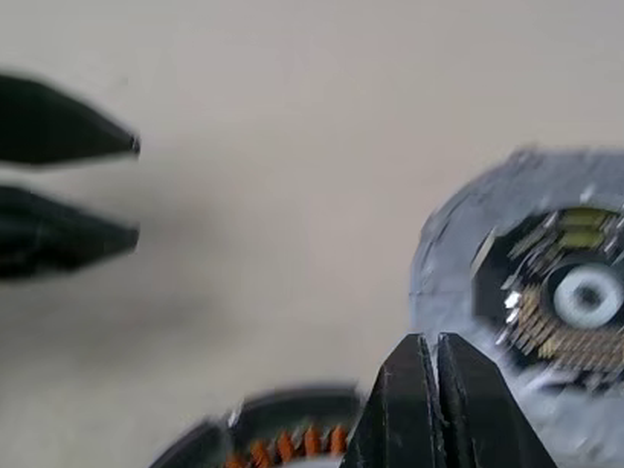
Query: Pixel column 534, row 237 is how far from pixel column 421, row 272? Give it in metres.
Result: They're about 0.032 metres apart.
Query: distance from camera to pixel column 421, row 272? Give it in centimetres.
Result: About 15.5 centimetres from the camera.
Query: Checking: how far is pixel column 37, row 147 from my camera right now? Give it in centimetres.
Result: Looks like 17.8 centimetres.
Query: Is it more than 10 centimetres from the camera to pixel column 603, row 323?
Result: Yep.
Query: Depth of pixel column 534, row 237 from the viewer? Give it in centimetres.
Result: The camera is 15.6 centimetres from pixel column 534, row 237.
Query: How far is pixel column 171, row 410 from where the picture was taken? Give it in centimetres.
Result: 16.7 centimetres or so.
